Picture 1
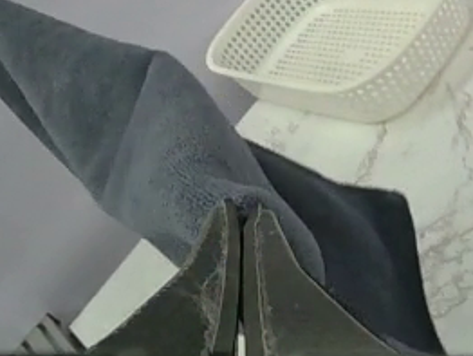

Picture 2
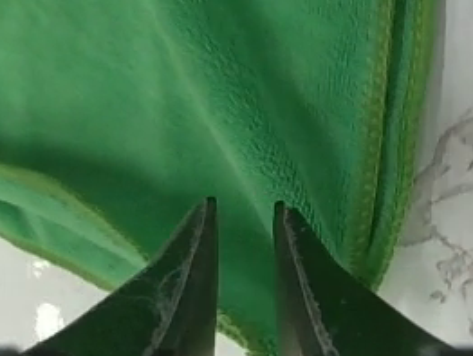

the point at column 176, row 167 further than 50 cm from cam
No

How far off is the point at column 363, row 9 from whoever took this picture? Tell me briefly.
16.3 cm or so.

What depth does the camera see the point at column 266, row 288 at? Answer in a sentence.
It's about 19.8 cm away.

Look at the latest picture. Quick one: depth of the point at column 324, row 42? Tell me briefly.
17.1 cm or so.

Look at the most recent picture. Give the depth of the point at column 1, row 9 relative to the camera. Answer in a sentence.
It's 23.6 cm away.

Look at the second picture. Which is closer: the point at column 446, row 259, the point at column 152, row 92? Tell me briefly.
Should be the point at column 446, row 259.

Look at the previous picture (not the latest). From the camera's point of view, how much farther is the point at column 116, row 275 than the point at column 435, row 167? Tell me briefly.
Approximately 22.6 cm.

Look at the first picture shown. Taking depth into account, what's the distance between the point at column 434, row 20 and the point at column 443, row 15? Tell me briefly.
Straight line: 1.6 cm.

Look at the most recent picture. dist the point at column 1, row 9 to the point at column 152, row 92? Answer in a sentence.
That's roughly 6.9 cm.

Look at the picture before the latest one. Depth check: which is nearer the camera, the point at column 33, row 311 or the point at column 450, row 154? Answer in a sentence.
The point at column 450, row 154 sits closer.

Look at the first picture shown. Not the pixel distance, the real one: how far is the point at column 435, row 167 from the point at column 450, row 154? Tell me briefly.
Straight line: 1.9 cm.

